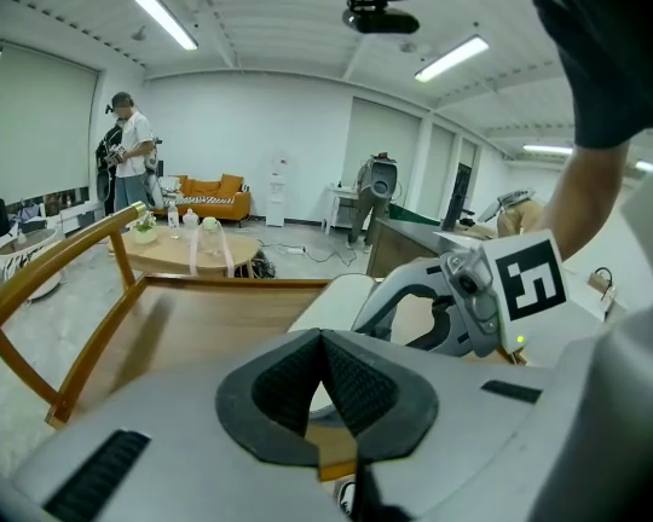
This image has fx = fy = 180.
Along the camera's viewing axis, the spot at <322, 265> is 1.99 m out.
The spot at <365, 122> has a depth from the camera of 2.79 m.
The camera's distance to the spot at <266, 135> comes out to 2.58 m.
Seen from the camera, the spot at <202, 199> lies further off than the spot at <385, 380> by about 2.38 m.
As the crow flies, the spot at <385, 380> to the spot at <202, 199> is 3.26 m.
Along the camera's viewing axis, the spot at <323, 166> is 2.96 m out.
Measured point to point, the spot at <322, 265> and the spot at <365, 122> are 2.82 m apart.
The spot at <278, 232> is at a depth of 2.72 m.
